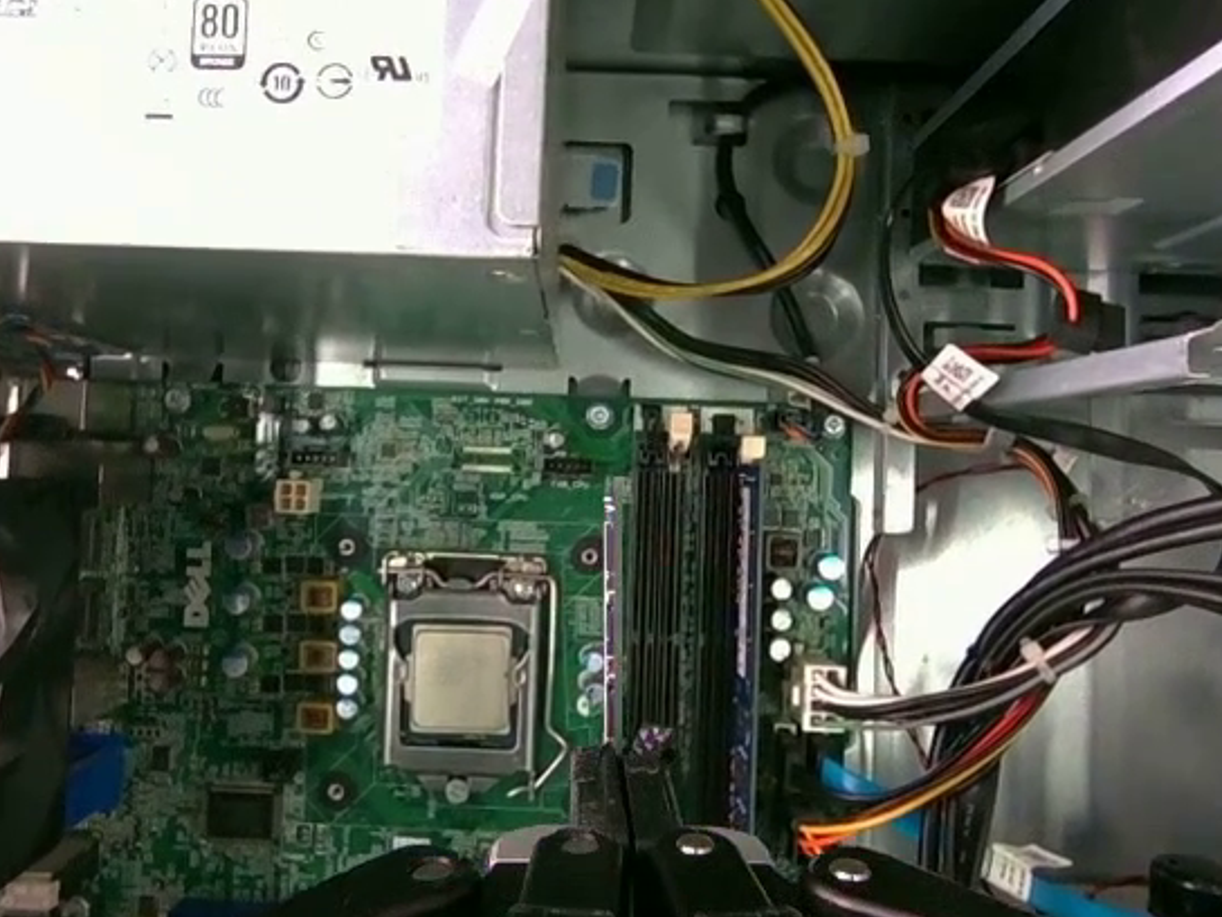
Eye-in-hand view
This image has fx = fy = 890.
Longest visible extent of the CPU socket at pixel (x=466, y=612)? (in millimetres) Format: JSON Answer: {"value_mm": 70}
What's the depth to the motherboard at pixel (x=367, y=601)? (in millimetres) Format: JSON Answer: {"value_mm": 276}
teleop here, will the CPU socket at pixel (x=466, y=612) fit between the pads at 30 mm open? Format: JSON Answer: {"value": false}
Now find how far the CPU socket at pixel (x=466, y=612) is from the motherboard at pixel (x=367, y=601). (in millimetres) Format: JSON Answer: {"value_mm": 32}
